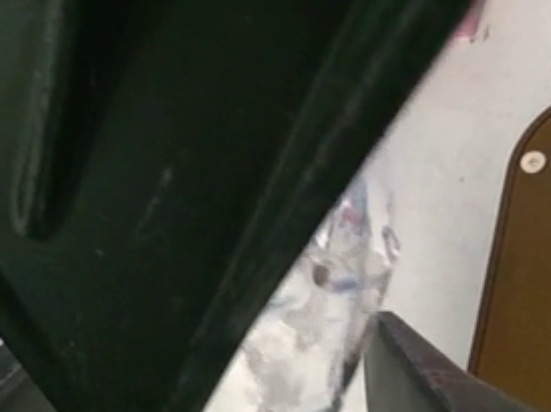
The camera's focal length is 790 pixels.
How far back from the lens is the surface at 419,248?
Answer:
41.8 cm
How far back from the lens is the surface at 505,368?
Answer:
34.3 cm
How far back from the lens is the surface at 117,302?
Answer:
7.9 cm
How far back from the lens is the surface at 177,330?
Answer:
7.9 cm
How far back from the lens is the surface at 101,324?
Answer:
8.1 cm
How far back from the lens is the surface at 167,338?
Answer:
8.0 cm
